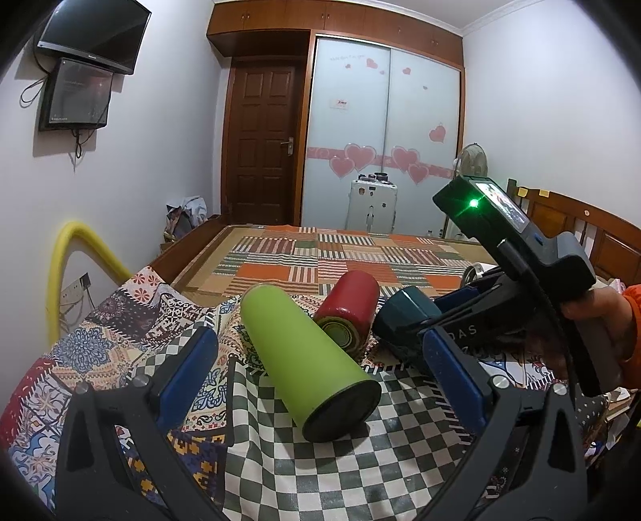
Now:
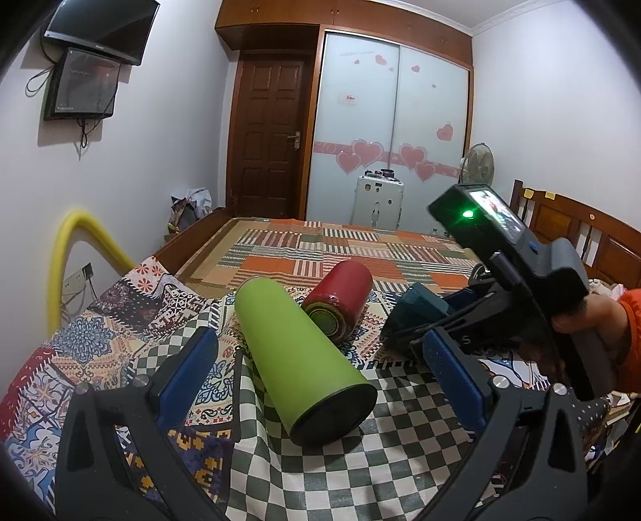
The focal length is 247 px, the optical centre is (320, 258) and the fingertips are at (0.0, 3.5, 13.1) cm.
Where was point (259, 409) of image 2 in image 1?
[252, 414]
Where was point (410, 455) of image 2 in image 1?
[400, 457]
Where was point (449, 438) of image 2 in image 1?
[439, 440]
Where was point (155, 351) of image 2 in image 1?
[152, 360]
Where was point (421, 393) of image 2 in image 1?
[412, 396]
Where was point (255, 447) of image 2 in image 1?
[247, 451]
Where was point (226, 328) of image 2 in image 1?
[221, 336]
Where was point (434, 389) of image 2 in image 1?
[425, 392]
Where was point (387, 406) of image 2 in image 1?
[378, 410]
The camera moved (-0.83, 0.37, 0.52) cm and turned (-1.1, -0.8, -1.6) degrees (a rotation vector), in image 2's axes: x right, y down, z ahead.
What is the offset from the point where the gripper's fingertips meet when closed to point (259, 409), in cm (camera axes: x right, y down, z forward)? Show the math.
Match in image 1: (252, 414)
Lens distortion: too large to triangulate
Depth by eye ≈ 15.0 cm
Right of the camera ≈ -4.4 cm
Down from the camera ≈ 11.0 cm
Offset = (right, down, depth) - fingertips = (-4.4, 11.0, 15.0) - (0.0, 3.5, 13.1) = (-4.4, 7.5, 1.9) cm
Between the fingers? no
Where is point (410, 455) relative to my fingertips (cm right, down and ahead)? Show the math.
Match in image 1: (400, 457)
Lens distortion: too large to triangulate
Depth by eye ≈ 13.0 cm
Right of the camera ≈ 6.6 cm
Down from the camera ≈ 14.6 cm
Offset = (right, down, depth) - fingertips = (6.6, 14.6, 13.0) - (0.0, 3.5, 13.1) = (6.6, 11.1, -0.1) cm
Between the fingers? no
